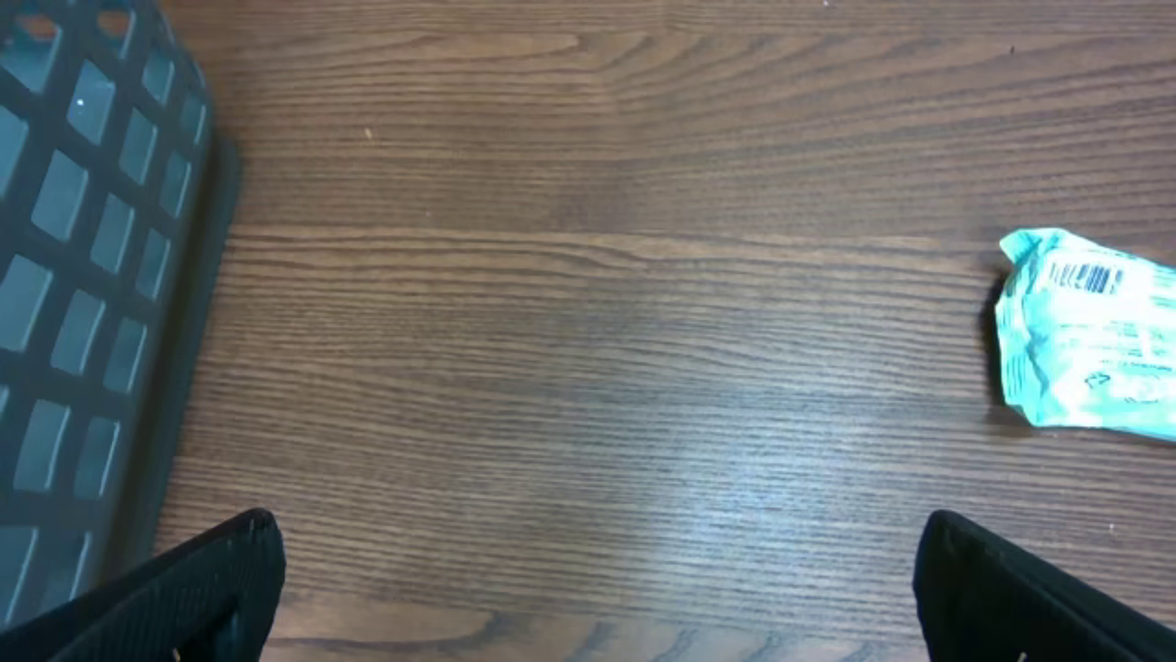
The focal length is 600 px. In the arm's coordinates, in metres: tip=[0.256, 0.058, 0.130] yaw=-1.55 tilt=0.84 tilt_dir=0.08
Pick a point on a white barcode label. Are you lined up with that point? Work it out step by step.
White barcode label: at (1088, 276)
Going straight down, the gripper lands at: (611, 560)
Error right in the picture ≈ 0.186 m
Error up in the picture ≈ 0.102 m
Picture right, in the arm's axes = (cos(yaw), sin(yaw)) = (cos(-1.55), sin(-1.55)) = (0.021, -1.000)
Picture up, in the arm's axes = (-sin(yaw), cos(yaw)) = (1.000, 0.021)
Move = error right × picture right + error up × picture up = 0.186 × (0.021, -1.000) + 0.102 × (1.000, 0.021) = (0.106, -0.184) m
Goal = tip + move = (0.256, 0.058) + (0.106, -0.184) = (0.362, -0.126) m
Length of the move = √(0.106² + (-0.184)²) = 0.212 m
Lined up (within 0.02 m)? 0.212 ≥ 0.02, so no
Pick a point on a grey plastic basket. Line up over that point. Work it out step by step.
Grey plastic basket: at (116, 164)
Going straight down, the gripper lands at: (611, 560)
Error right in the picture ≈ -0.165 m
Error up in the picture ≈ 0.124 m
Picture right, in the arm's axes = (cos(yaw), sin(yaw)) = (cos(-1.55), sin(-1.55)) = (0.021, -1.000)
Picture up, in the arm's axes = (-sin(yaw), cos(yaw)) = (1.000, 0.021)
Move = error right × picture right + error up × picture up = -0.165 × (0.021, -1.000) + 0.124 × (1.000, 0.021) = (0.121, 0.168) m
Goal = tip + move = (0.256, 0.058) + (0.121, 0.168) = (0.377, 0.226) m
Length of the move = √(0.121² + 0.168²) = 0.207 m
Already lined up (within 0.02 m)? 0.207 ≥ 0.02, so no
